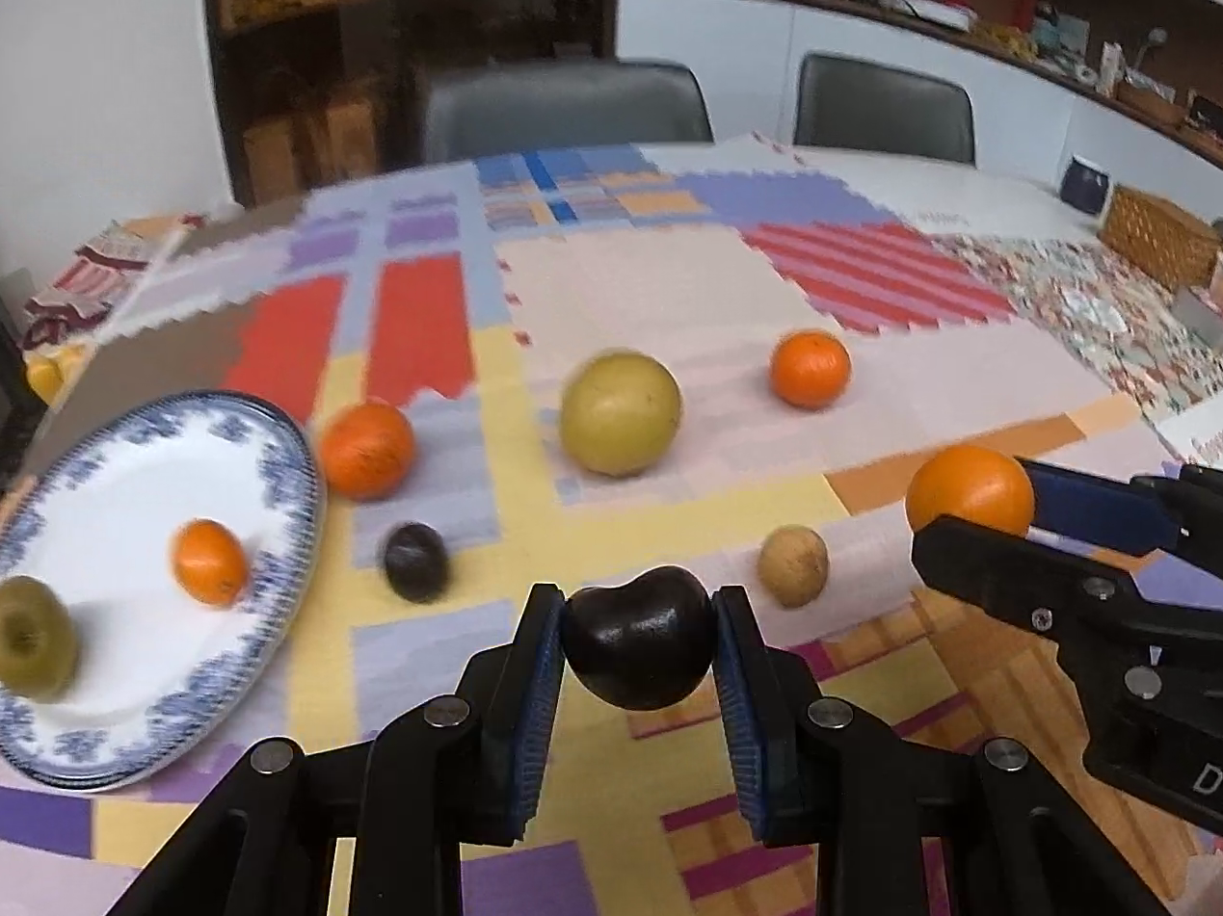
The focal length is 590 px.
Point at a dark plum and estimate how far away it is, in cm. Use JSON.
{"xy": [642, 651], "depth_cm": 10.2}
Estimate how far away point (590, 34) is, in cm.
104.7
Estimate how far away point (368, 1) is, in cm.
84.8
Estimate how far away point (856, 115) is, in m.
0.82
